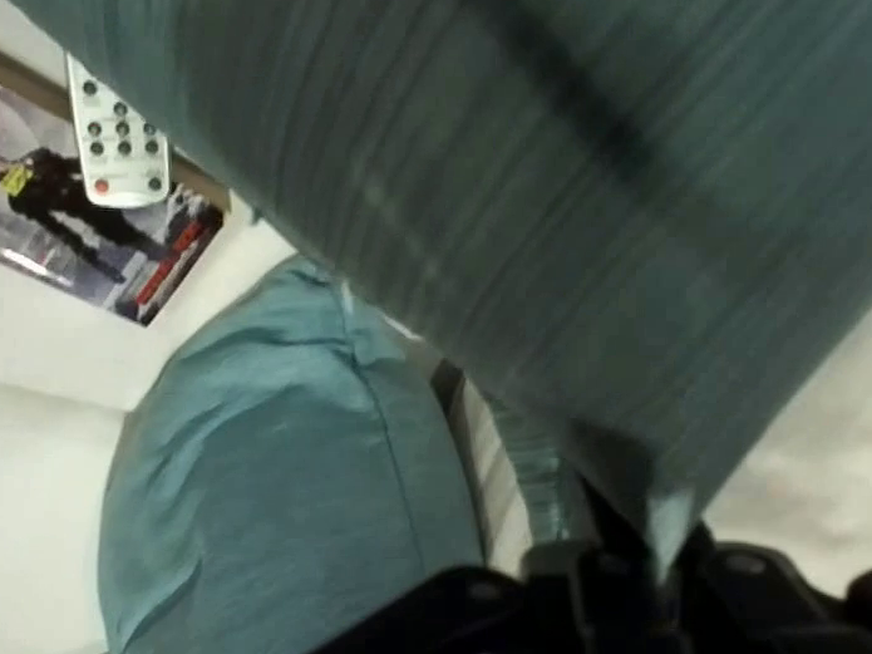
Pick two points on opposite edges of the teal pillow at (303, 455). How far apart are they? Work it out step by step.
Physical span ≈ 27.5 cm
Edges: (98, 570), (429, 386)
Span in the image = sqrt((429 - 98)^2 + (570 - 386)^2) = 379 px
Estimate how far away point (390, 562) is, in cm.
56.4
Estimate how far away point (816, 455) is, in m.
0.42
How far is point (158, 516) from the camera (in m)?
0.62
